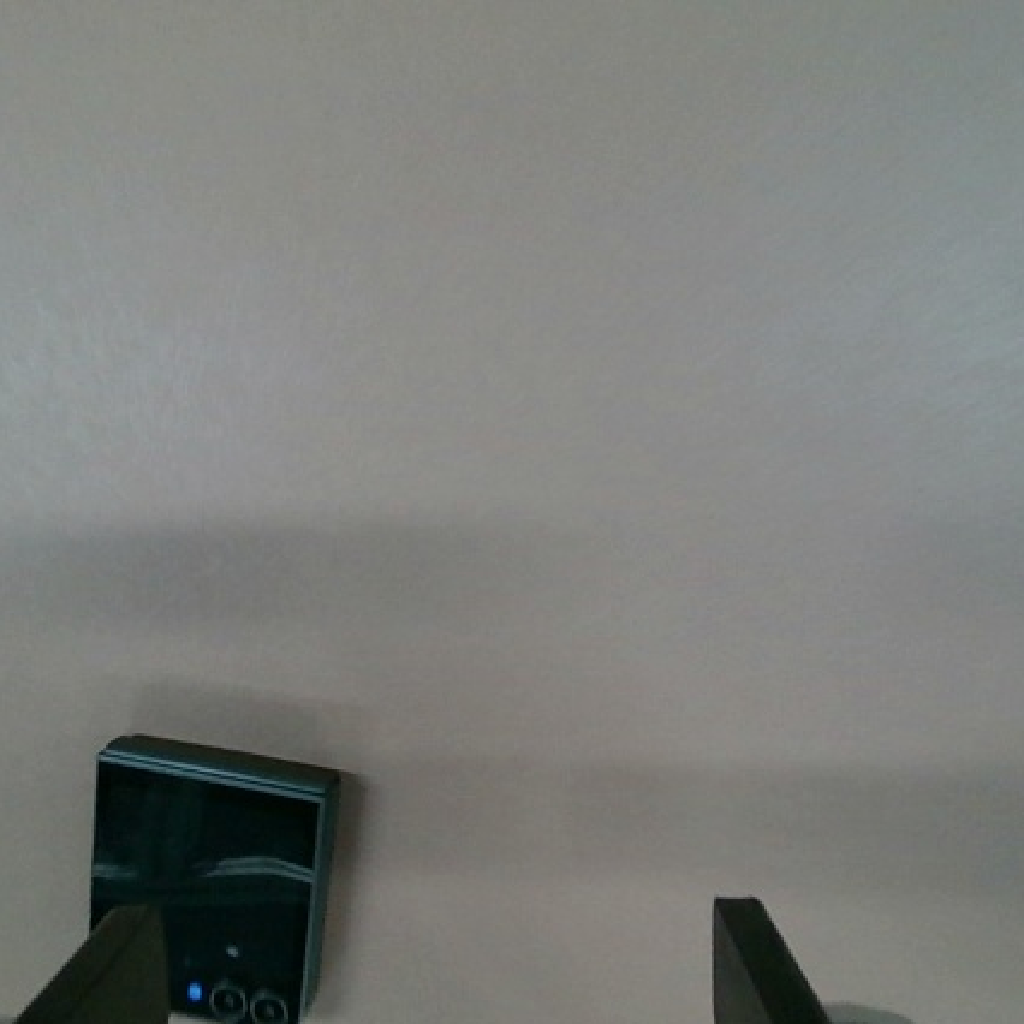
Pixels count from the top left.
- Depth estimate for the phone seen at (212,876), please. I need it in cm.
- 27 cm
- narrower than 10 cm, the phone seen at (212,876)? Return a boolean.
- true
